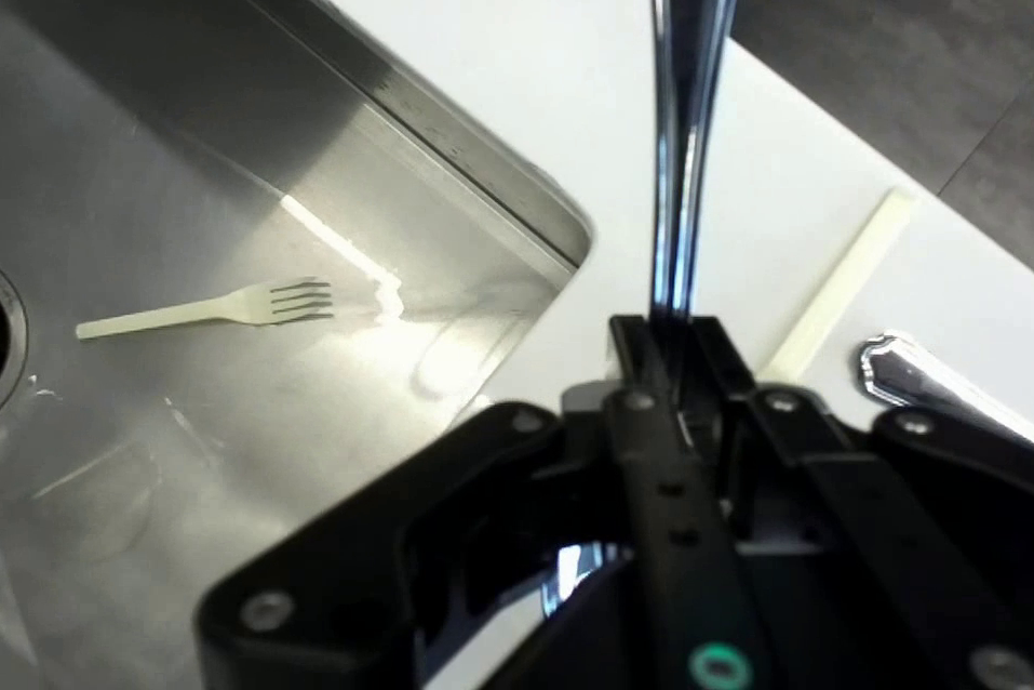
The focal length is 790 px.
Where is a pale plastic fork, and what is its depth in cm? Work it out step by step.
Position in the image: (274, 302)
Opposite edges: (77, 325), (331, 296)
Size in pixels = √((331 - 77)² + (325 - 296)²) = 256 px
True size ≈ 15.1 cm
Depth = focal length · true size / size in pixels = 790 · 15.1 / 256 = 46.6 cm
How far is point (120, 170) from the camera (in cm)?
47.3
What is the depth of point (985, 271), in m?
0.29
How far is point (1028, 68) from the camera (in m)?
1.20
